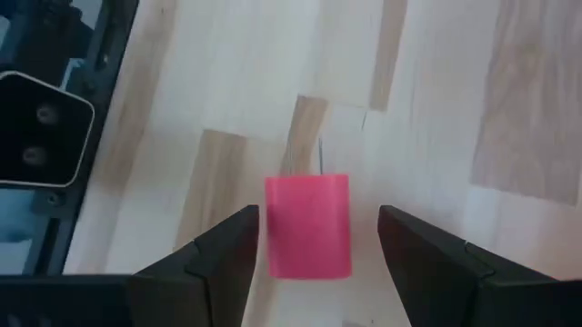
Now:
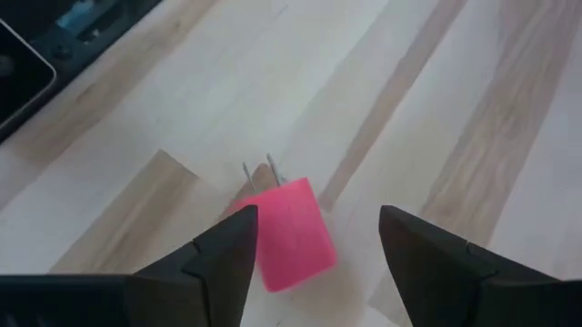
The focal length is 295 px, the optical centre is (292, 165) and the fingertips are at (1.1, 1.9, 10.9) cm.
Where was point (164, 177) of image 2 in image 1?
[218, 150]
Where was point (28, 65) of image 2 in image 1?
[69, 108]
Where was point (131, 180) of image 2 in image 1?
[193, 166]
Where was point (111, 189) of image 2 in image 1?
[181, 180]
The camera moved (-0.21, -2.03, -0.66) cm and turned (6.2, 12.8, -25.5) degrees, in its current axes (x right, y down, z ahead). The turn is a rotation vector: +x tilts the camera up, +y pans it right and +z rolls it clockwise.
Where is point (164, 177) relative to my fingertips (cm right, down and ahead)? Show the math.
Same point in image 1: (218, 150)
Lens distortion: small
Corrected for the turn = (218, 150) rotated by (-6.2, -12.8, 25.5) degrees = (153, 133)
Shift in y = 133 − 177 = -44 px
Pixels from centre = 133 − 165 = -32 px
Depth = (focal length × move down − pixels from centre × move ahead) ÷ shift = (295 × (-2.03) − (-32) × (-0.66)) ÷ (-44) = (-598.85 − 21.12) ÷ (-44) = -619.97 ÷ (-44) = 14.1 cm
Right of the camera = (x − centre x) × depth ÷ focal length = (164 − 292) × 14.1 ÷ 295 = -6.1 cm
Down from the camera = (y − centre y) × depth ÷ focal length = (177 − 165) × 14.1 ÷ 295 = 0.6 cm
From the fingertips = (right, down, depth) − fingertips = (-6.1, 0.6, 14.1) − (1.1, 1.9, 10.9) = (-7.2, -1.3, 3.2) cm
If I closed now, would that point be between the fingertips? no
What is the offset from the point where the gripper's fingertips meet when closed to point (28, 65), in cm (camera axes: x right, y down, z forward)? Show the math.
Same point in image 1: (69, 108)
Lens distortion: small
Corrected for the turn = (69, 108) rotated by (-6.2, -12.8, 25.5) degrees = (9, 10)
Shift in y = 10 − 65 = -55 px
Pixels from centre = 10 − 165 = -155 px
Depth = (focal length × move down − pixels from centre × move ahead) ÷ shift = (295 × (-2.03) − (-155) × (-0.66)) ÷ (-55) = (-598.85 − 102.3) ÷ (-55) = -701.15 ÷ (-55) = 12.7 cm
Right of the camera = (x − centre x) × depth ÷ focal length = (28 − 292) × 12.7 ÷ 295 = -11.4 cm
Down from the camera = (y − centre y) × depth ÷ focal length = (65 − 165) × 12.7 ÷ 295 = -4.3 cm
From the fingertips = (right, down, depth) − fingertips = (-11.4, -4.3, 12.7) − (1.1, 1.9, 10.9) = (-12.5, -6.2, 1.8) cm
If I closed now, would that point be between the fingertips? no
